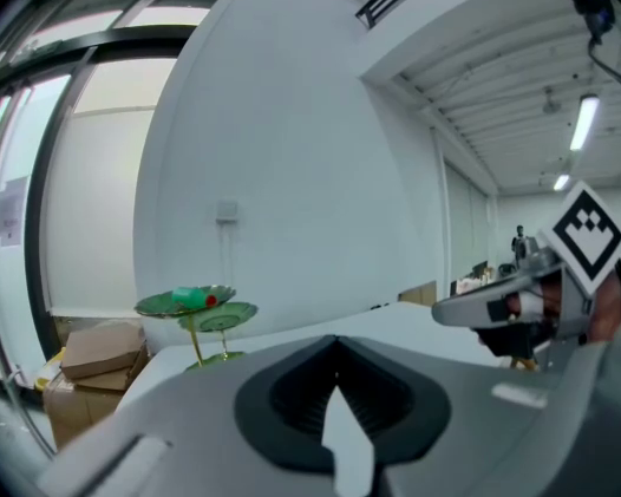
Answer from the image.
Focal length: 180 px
Does the gap between the lens and the spot at (214,126) exceed 0.4 m? -> yes
depth from camera for the spot at (249,129)
Tell me briefly. -> 0.720 m, roughly.
The spot at (404,259) vs the spot at (291,185), which is nearer the lens? Answer in a sentence. -> The spot at (291,185) is the nearer one.
Is the camera more than 0.82 m away from the spot at (437,273)? -> yes
